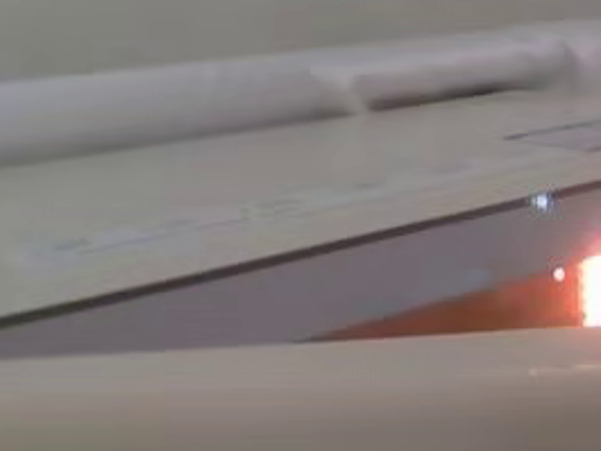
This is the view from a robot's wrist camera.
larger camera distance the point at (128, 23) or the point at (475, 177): point at (128, 23)
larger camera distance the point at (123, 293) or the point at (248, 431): point at (123, 293)
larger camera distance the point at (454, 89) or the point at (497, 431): point at (454, 89)
